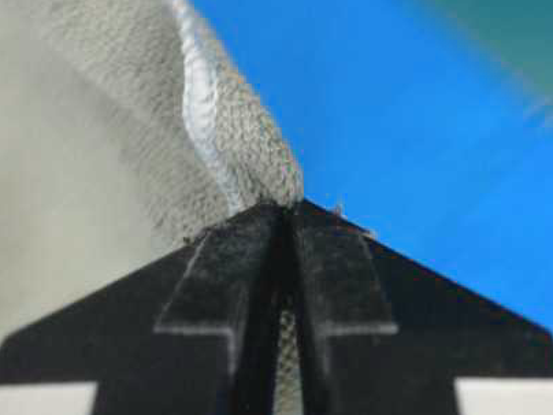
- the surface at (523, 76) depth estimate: 430 millimetres
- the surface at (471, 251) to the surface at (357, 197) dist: 58 millimetres
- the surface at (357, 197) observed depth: 407 millimetres
